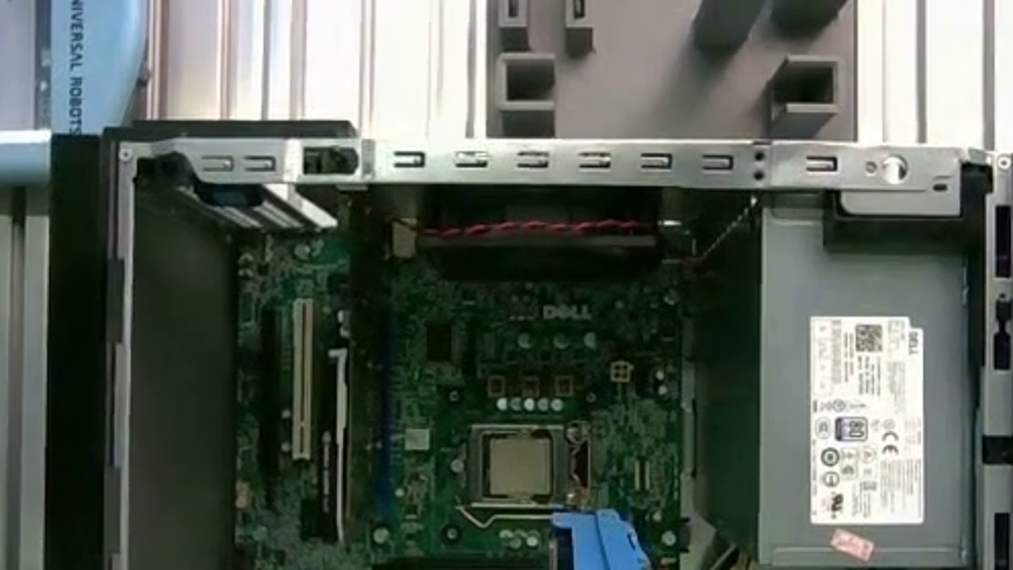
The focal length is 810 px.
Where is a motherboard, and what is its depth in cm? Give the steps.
Position in the image: (427, 411)
Edges: (238, 451), (681, 459)
Size in pixels = √((681 − 238)² + (459 − 451)²) = 443 px
Real size ≈ 24.2 cm
Distance = focal length × real size ÷ size in pixels = 810 × 24.2 ÷ 443 = 44.2 cm
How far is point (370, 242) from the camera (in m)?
0.420
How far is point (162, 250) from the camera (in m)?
0.330
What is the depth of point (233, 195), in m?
0.313
